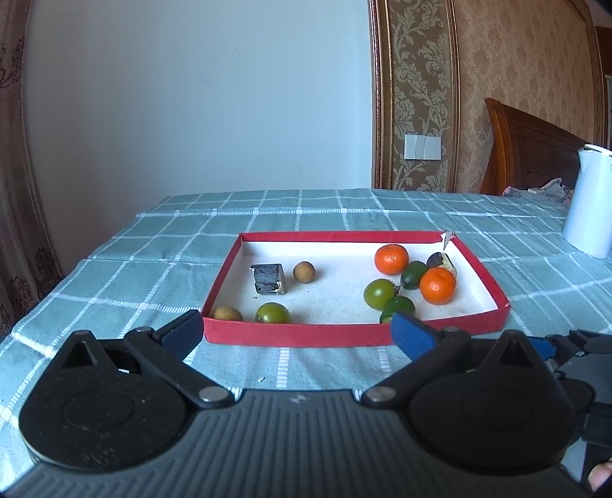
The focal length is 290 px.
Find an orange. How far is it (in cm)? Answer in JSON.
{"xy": [392, 258], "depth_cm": 33.9}
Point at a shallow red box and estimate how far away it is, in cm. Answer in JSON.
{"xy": [330, 312], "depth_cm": 29.6}
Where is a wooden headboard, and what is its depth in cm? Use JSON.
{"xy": [532, 151], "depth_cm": 102.8}
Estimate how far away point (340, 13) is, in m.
0.72
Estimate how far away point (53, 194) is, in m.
0.74
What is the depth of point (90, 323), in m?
0.27
